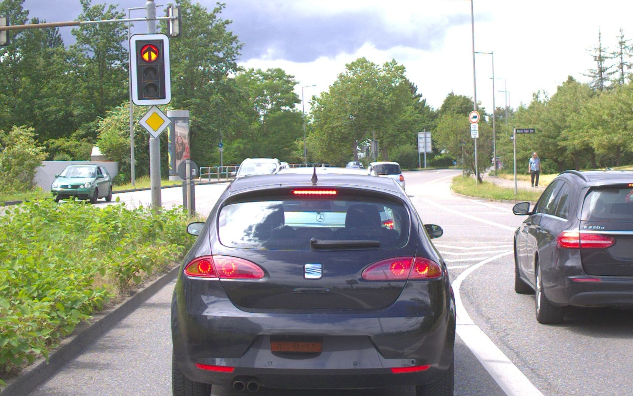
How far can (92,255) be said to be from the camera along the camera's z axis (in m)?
13.5

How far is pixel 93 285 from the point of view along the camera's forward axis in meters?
11.6

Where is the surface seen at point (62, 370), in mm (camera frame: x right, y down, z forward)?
(-1810, 1223, 9096)

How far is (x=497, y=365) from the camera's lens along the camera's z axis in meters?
9.74

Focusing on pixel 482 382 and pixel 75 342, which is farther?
pixel 75 342

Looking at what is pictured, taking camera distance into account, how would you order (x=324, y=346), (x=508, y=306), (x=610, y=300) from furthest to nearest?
(x=508, y=306) → (x=610, y=300) → (x=324, y=346)

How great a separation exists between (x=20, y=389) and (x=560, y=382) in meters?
3.75

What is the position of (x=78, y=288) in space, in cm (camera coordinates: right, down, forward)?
(-199, 75, 1065)

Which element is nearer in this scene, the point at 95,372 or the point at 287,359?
the point at 287,359

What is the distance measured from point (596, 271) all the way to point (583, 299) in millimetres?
271

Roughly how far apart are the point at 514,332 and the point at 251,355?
4958 mm

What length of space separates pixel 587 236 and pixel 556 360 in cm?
120

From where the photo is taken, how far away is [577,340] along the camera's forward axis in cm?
1123

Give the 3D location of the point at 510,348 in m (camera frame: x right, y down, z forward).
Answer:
(1.63, 1.25, 10.64)

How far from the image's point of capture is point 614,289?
1087 centimetres

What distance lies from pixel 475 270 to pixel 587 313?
6.94 metres

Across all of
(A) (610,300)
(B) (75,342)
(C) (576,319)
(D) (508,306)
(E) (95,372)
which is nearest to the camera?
(E) (95,372)

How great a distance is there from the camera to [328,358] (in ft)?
23.8

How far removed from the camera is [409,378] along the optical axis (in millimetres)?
7222

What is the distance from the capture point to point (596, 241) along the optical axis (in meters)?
10.9

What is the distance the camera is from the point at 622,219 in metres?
11.1

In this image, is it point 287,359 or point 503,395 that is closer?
point 287,359

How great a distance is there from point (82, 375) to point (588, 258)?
4395 mm
